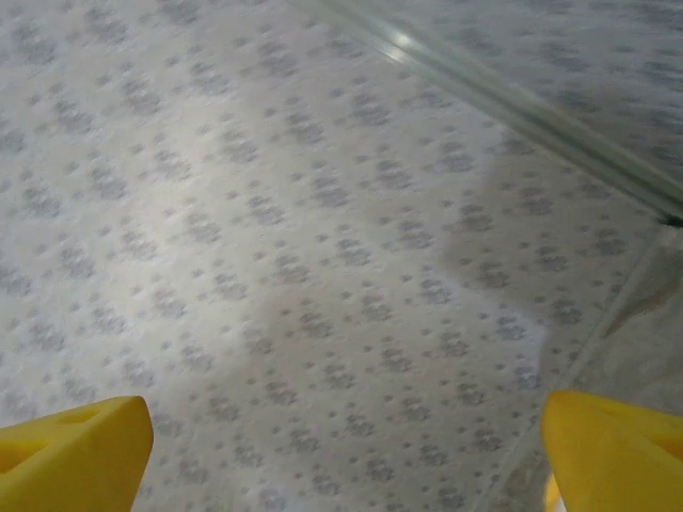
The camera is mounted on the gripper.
(1) Which of these two is further from the camera: point x=163, y=47, point x=329, y=366? Answer in a sentence.
Solution: Point x=329, y=366, it's more distant.
(2) Tell me the distance from the viewpoint to point x=352, y=16. Roughly is fine. Answer in a sentence.
Solution: Point x=352, y=16 sits about 19 inches away.
(3) depth of point x=403, y=88
Roughly is fine. Tell me briefly.
Solution: Roughly 21 inches from the viewpoint.
(4) Compute the depth of point x=206, y=141 in camera coordinates. Roughly is fine. Tell me briefly.
Solution: Estimated at 21 inches.
(5) How far is point x=154, y=179 from me, looking through this camera? Roughly is fine. Tell me briefly.
Solution: 21 inches or so.
(6) Camera-to-point x=85, y=294 range? Roughly is fine. Tell me briefly.
Solution: Around 22 inches.
(7) I'd like to know the distance between point x=403, y=88 and point x=154, y=179. Roughly is fine. Answer in a sentence.
Solution: It's about 13 inches.
